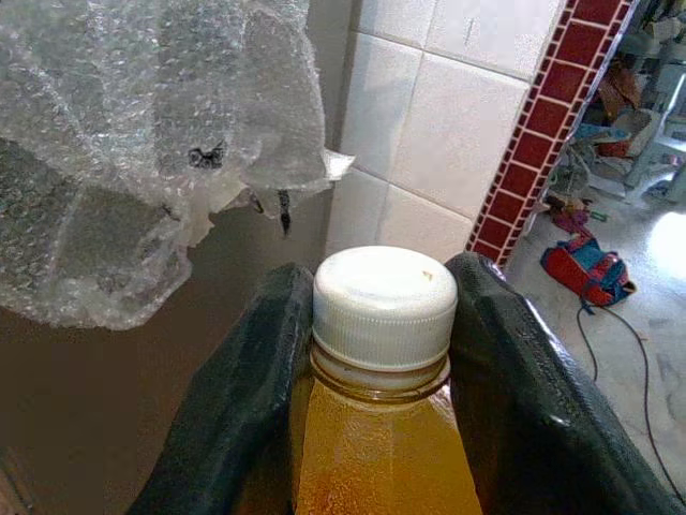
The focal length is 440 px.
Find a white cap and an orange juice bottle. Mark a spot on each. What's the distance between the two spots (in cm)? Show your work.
White cap: at (384, 299), depth: about 7.5 cm
Orange juice bottle: at (384, 453), depth: about 8.5 cm
Difference in the image plane: about 3.1 cm
Depth difference = 8.5 - 7.5 = 1.0 cm
Distance = sqrt(difference in the image plane^2 + depth difference^2) = sqrt(3.1^2 + 1.0^2) = 3.3 cm
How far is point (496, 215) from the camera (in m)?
0.720
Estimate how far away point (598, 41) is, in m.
0.548
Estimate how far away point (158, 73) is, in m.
0.300
